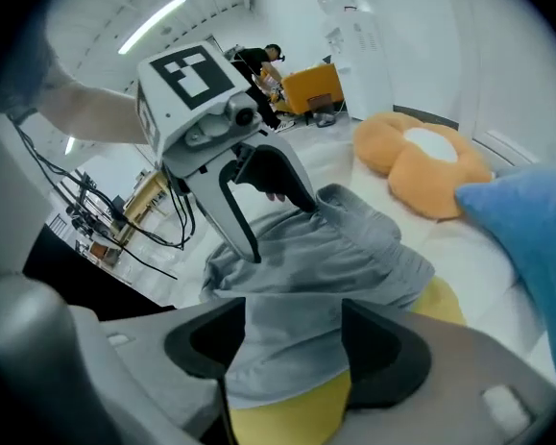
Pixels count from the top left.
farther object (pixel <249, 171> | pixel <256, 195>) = pixel <256, 195>
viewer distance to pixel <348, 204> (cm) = 19
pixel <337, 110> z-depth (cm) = 124
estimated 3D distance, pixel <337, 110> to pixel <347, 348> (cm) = 182
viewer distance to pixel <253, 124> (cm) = 13
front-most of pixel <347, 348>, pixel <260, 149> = pixel <347, 348>
